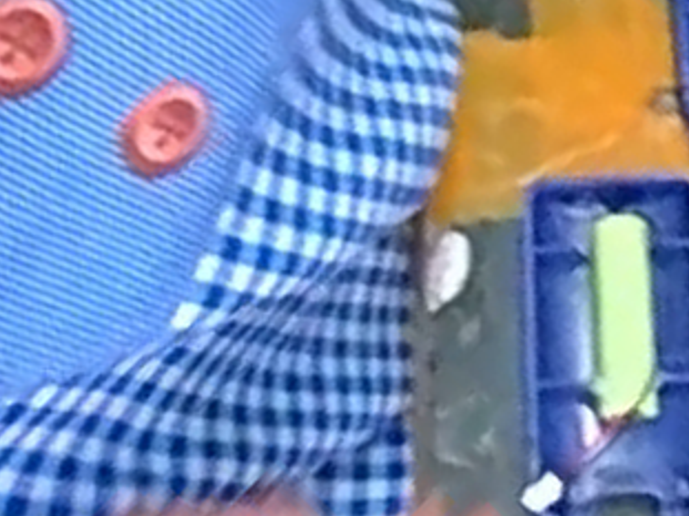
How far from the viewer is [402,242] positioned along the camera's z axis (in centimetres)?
44.1

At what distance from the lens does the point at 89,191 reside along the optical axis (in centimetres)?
28.1

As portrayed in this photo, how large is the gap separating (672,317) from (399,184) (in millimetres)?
75

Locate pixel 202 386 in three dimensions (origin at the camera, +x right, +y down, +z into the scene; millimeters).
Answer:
(-29, 27, 370)

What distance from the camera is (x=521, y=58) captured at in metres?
0.453

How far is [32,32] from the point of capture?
263 mm

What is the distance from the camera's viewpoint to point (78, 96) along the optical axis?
275mm

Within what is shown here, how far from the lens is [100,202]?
0.929 feet

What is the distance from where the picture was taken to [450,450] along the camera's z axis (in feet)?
1.386

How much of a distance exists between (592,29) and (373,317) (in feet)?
0.326

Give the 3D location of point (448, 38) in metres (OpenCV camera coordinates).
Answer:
(0.027, -0.057, 0.442)

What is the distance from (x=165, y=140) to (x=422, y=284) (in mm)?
168

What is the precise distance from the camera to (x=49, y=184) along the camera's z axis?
0.910 ft

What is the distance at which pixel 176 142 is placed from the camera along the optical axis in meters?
0.287

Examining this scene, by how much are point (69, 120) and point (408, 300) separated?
182 mm

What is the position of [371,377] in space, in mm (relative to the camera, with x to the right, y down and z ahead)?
(7, 29, 426)

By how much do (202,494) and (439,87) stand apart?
0.430 ft

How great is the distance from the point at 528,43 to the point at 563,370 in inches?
3.67
